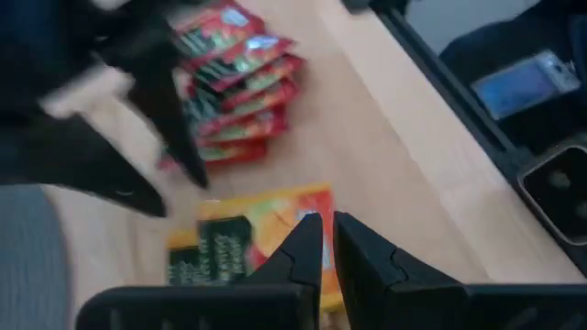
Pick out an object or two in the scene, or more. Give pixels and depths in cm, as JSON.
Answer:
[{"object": "orange sachets", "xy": [247, 234], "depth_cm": 16.0}]

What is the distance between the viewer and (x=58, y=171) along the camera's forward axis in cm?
12.1

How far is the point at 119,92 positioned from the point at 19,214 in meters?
0.115

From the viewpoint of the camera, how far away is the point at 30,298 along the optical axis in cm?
17.7

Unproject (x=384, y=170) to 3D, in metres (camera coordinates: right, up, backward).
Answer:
(0.058, -0.002, -0.194)

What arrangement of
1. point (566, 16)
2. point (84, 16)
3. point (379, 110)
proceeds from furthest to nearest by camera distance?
point (566, 16), point (379, 110), point (84, 16)

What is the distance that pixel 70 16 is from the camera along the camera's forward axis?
4.28 inches

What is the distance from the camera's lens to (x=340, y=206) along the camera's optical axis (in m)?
0.186

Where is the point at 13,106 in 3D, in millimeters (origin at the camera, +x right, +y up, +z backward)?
(-107, 23, -111)

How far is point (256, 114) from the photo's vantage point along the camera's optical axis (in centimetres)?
20.3

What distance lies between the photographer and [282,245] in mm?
78

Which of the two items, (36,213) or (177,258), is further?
(36,213)

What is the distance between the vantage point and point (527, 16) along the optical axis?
504 millimetres

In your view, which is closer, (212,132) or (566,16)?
(212,132)

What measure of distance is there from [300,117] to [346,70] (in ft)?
0.188

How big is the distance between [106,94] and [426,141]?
10.10 inches

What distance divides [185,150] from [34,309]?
0.139m

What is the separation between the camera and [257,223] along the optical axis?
164 millimetres
